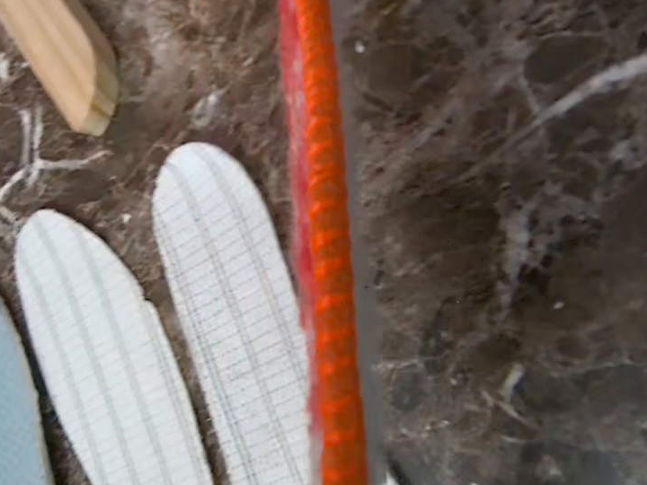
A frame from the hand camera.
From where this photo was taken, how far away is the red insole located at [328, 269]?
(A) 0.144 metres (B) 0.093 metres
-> (B)
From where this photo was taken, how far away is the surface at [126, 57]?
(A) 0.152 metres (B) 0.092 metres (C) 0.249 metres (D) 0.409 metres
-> (C)
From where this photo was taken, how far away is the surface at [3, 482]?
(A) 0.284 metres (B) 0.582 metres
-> (A)
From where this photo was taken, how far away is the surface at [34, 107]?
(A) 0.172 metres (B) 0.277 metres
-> (B)
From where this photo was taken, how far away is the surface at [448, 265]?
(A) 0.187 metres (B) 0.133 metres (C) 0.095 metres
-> (A)
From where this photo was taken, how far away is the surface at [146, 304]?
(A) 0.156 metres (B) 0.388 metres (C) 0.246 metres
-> (C)
